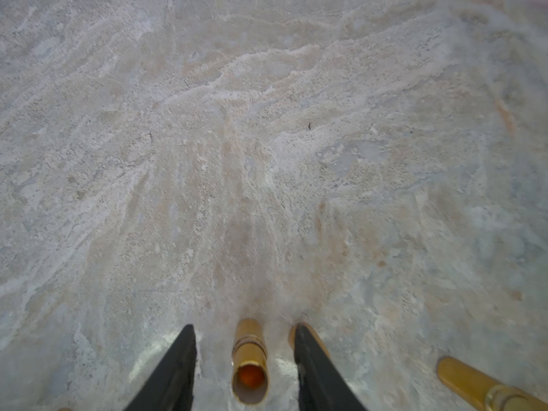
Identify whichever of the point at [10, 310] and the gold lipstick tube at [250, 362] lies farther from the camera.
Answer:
The point at [10, 310]
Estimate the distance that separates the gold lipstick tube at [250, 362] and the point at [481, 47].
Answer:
About 28.6 centimetres
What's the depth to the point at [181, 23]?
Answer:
About 18.6 centimetres
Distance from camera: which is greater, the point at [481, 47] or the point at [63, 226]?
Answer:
The point at [481, 47]
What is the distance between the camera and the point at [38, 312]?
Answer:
About 13.9 centimetres
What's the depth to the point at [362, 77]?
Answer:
About 19.7 centimetres
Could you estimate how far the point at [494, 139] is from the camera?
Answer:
About 20.2 centimetres
